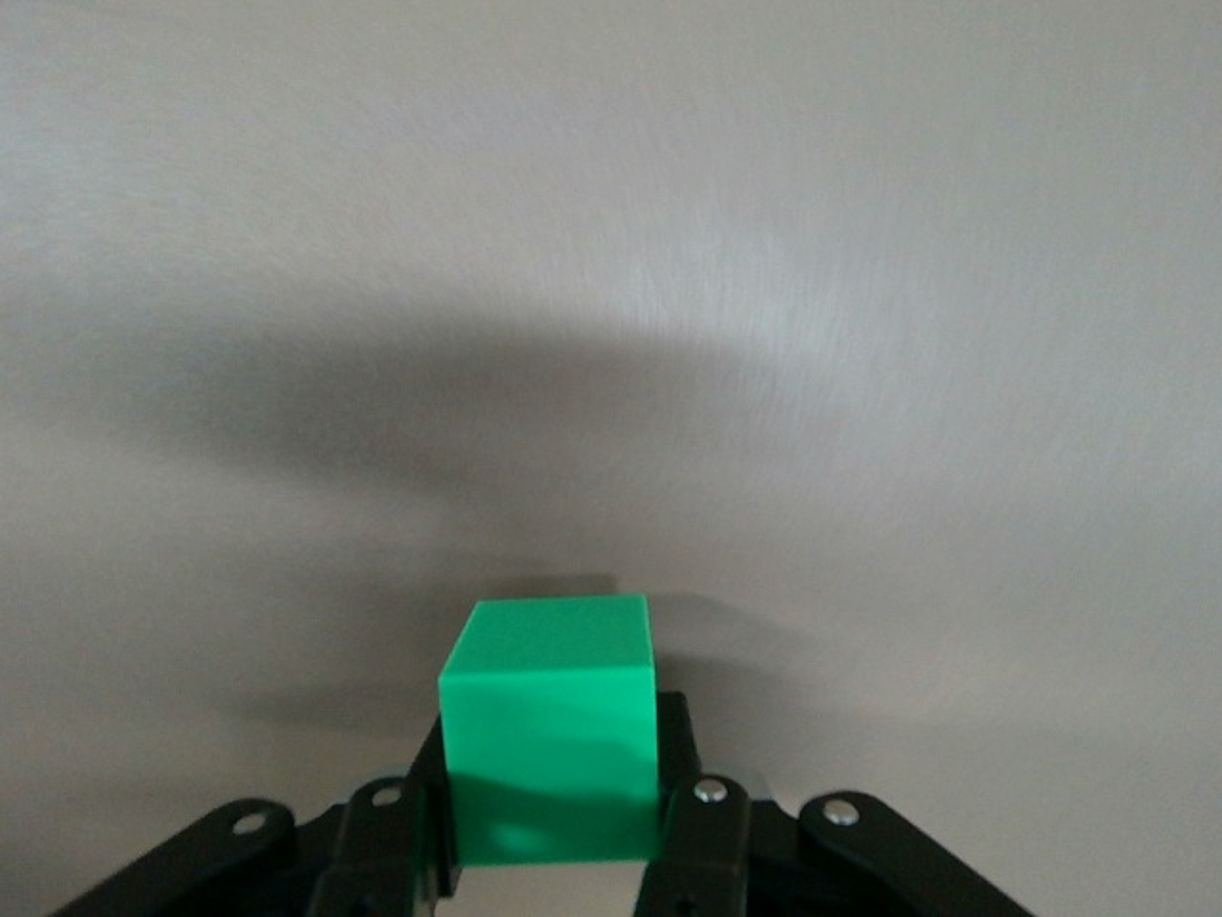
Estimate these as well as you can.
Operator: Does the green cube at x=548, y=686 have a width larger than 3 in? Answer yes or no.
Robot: no
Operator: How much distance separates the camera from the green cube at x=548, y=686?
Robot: about 4.6 in
